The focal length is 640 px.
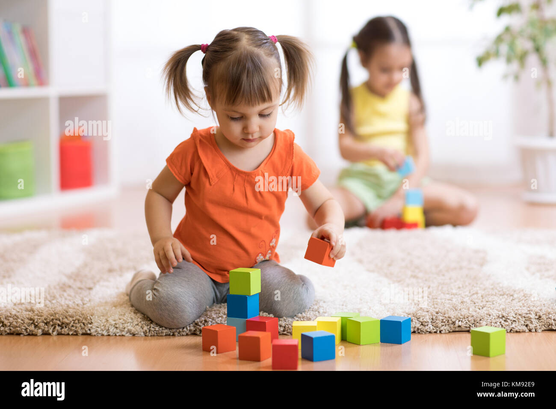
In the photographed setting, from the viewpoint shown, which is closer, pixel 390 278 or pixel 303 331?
pixel 303 331

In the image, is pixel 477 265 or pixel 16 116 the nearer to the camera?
pixel 477 265

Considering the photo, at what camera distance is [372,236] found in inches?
68.6

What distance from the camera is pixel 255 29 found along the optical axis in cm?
108

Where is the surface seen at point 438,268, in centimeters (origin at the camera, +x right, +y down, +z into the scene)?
(34, 14, 138)

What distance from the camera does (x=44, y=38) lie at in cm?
238

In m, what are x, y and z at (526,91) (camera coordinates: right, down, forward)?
(1.09, -0.50, 2.81)

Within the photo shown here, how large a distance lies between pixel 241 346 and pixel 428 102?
2172 mm

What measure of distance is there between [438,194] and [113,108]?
60.0 inches

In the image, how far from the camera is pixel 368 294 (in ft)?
3.92

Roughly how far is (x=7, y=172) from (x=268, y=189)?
1425mm

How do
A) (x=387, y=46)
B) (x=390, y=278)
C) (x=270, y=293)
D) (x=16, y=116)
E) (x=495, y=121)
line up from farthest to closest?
(x=495, y=121)
(x=16, y=116)
(x=387, y=46)
(x=390, y=278)
(x=270, y=293)

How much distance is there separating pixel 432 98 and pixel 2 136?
180 centimetres

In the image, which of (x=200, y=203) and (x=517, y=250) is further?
(x=517, y=250)

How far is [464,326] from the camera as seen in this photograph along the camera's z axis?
1.03 metres

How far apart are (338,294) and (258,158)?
0.97 ft

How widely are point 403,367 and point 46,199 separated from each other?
1810mm

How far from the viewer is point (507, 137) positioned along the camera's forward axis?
9.41 feet

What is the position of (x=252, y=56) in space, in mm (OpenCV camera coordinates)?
(-40, -240, 1036)

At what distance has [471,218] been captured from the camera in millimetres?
1954

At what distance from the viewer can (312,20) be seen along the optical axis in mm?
2926

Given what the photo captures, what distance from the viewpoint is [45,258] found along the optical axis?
59.2 inches
